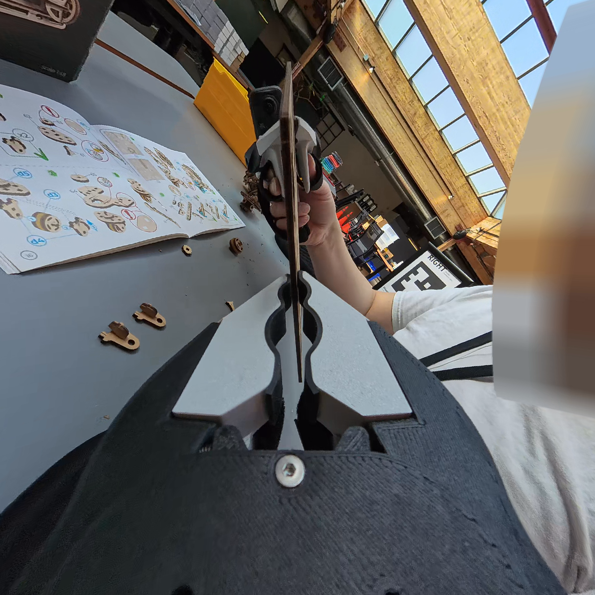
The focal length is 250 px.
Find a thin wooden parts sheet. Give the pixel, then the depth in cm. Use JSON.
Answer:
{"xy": [291, 225], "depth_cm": 10.7}

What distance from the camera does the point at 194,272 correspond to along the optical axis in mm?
244

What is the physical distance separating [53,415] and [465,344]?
0.417m

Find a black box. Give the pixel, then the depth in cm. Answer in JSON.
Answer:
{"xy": [41, 38], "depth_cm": 21.6}

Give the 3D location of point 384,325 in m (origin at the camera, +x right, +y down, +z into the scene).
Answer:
(0.168, 0.054, 0.482)

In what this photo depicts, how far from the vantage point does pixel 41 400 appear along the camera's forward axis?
11.1cm

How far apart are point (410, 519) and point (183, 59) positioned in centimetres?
562.4

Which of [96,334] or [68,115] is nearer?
[96,334]

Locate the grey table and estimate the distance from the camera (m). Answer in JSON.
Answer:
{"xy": [129, 306], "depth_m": 0.170}

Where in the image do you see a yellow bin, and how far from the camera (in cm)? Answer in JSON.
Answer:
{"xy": [225, 106], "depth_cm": 58.1}

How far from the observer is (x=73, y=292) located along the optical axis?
0.148 metres

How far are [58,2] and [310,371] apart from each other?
35.5cm

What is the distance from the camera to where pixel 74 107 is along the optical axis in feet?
0.809

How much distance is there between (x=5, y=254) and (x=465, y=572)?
0.212 metres

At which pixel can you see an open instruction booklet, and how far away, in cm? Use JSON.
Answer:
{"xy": [96, 180], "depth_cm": 19.8}

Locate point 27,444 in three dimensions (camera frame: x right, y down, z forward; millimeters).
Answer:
(-109, 60, 101)

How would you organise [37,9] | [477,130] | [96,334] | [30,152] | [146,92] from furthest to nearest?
1. [477,130]
2. [146,92]
3. [37,9]
4. [30,152]
5. [96,334]

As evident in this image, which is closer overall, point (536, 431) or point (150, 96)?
point (536, 431)

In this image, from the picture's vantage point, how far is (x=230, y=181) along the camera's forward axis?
0.476 metres

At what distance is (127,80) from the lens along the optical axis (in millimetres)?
382

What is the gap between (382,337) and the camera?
0.088 m

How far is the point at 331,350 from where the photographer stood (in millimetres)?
83
